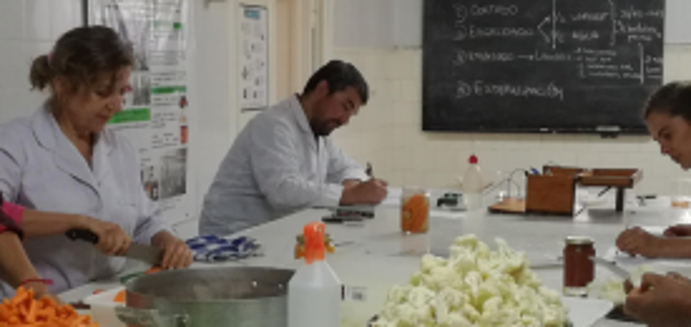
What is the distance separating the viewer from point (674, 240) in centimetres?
348

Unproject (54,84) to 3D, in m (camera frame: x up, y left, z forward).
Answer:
(0.24, 0.88, 3.40)

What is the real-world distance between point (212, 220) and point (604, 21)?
323 cm

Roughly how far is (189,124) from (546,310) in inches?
148

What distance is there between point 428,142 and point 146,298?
18.7 ft

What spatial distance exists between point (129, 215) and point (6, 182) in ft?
1.42

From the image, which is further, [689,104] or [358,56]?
[358,56]

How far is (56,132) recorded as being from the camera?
3.39 metres

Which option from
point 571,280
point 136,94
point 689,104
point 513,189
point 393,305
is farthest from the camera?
point 513,189

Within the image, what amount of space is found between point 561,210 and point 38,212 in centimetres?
213

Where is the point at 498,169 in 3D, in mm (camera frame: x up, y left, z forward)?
(-42, -978, 7282)

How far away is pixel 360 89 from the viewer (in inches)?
196

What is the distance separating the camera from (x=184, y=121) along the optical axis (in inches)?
204

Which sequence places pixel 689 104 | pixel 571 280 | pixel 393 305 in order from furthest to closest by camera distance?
1. pixel 689 104
2. pixel 571 280
3. pixel 393 305

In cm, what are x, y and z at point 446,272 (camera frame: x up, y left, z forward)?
(-16, -15, 168)

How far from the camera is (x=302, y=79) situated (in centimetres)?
649

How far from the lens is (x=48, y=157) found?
3.36m

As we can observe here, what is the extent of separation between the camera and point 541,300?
5.50ft

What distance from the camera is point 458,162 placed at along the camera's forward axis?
741 centimetres

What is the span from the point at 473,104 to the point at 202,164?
2467 millimetres

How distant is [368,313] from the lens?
7.57ft

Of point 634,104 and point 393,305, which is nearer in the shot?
point 393,305

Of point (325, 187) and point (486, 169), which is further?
point (486, 169)
